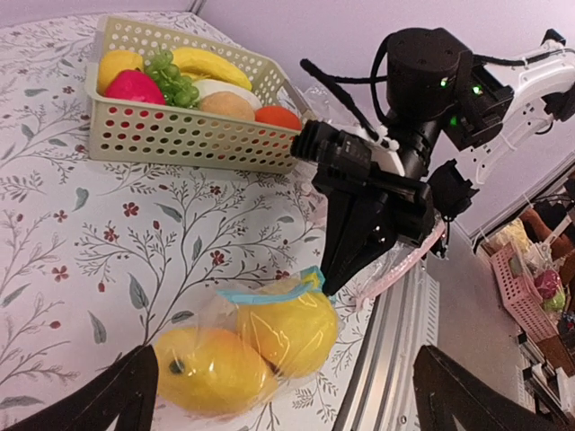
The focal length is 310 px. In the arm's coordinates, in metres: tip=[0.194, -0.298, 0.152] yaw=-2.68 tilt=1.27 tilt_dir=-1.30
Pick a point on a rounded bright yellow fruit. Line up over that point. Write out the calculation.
Rounded bright yellow fruit: at (212, 374)
Going straight down, the gripper lands at: (218, 390)
Error right in the picture: about -0.004 m
Error up in the picture: about 0.007 m
Picture right, in the arm's axes = (cos(yaw), sin(yaw)) = (cos(-2.68), sin(-2.68)) = (-0.895, -0.445)
Picture up, in the arm's axes = (-sin(yaw), cos(yaw)) = (0.445, -0.895)
Move = error right * picture right + error up * picture up = -0.004 * (-0.895, -0.445) + 0.007 * (0.445, -0.895) = (0.007, -0.004) m
New position = tip + move = (0.194, -0.298) + (0.007, -0.004) = (0.201, -0.302) m
Distance to move = sqrt(0.007^2 + (-0.004)^2) = 0.008 m
Lined up before moving (within 0.02 m)? 0.008 < 0.02, so yes
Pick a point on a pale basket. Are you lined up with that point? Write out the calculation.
Pale basket: at (128, 130)
Going straight down, the gripper lands at: (218, 390)
Error right in the picture: about -0.110 m
Error up in the picture: about 0.205 m
Picture right, in the arm's axes = (cos(yaw), sin(yaw)) = (cos(-2.68), sin(-2.68)) = (-0.895, -0.445)
Picture up, in the arm's axes = (-sin(yaw), cos(yaw)) = (0.445, -0.895)
Move = error right * picture right + error up * picture up = -0.110 * (-0.895, -0.445) + 0.205 * (0.445, -0.895) = (0.190, -0.135) m
New position = tip + move = (0.194, -0.298) + (0.190, -0.135) = (0.384, -0.433) m
Distance to move = sqrt(0.190^2 + (-0.135)^2) = 0.233 m
Lined up (within 0.02 m)? 0.233 >= 0.02, so no
